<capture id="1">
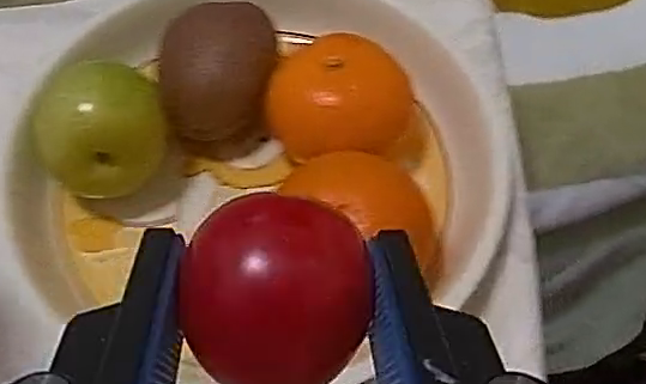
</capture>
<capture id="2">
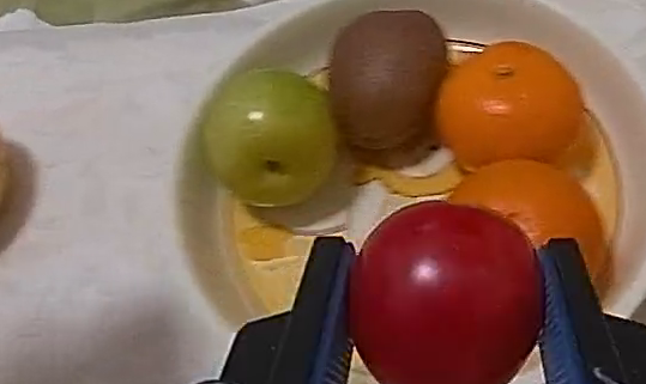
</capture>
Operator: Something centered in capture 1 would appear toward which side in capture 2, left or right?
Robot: Right
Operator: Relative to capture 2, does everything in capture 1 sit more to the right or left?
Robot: Left
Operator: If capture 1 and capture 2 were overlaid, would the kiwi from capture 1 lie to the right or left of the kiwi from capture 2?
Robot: Left
